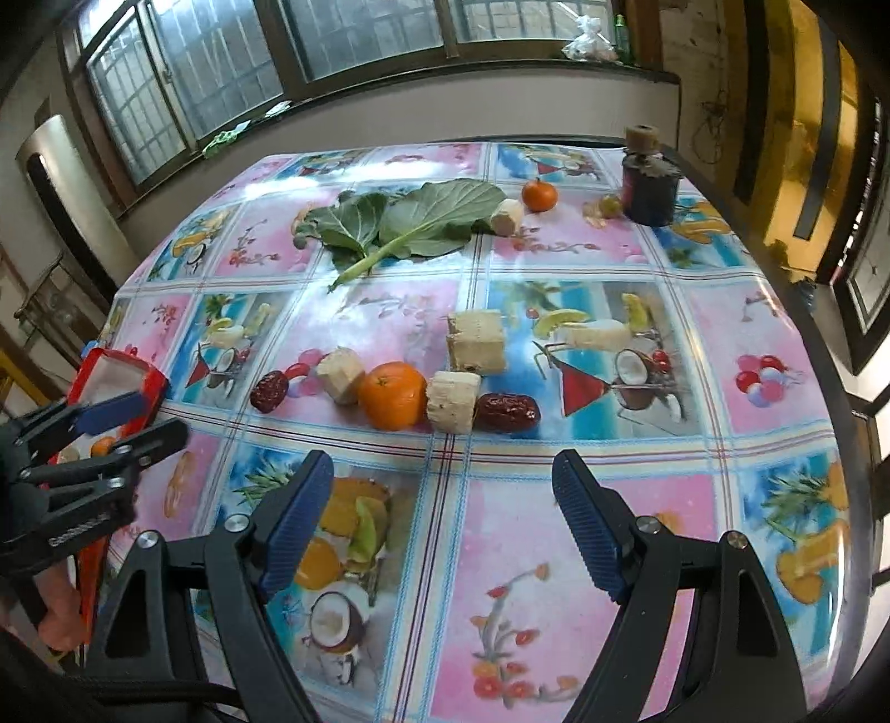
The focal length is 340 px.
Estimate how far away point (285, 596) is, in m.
0.130
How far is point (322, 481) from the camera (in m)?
0.101
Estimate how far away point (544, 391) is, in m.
0.174
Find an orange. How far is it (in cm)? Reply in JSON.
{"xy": [394, 387], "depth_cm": 16.0}
